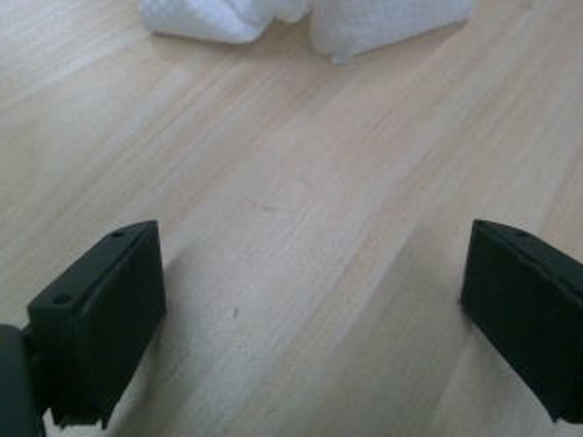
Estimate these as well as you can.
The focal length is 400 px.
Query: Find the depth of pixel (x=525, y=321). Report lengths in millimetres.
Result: About 74 millimetres
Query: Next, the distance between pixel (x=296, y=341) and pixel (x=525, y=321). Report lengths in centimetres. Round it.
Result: About 5 centimetres
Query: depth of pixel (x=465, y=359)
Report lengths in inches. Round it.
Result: About 4 inches
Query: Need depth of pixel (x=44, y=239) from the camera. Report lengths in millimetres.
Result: About 109 millimetres
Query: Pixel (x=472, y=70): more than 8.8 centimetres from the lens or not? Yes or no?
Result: Yes
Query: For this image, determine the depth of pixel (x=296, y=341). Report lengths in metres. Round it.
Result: About 0.10 metres
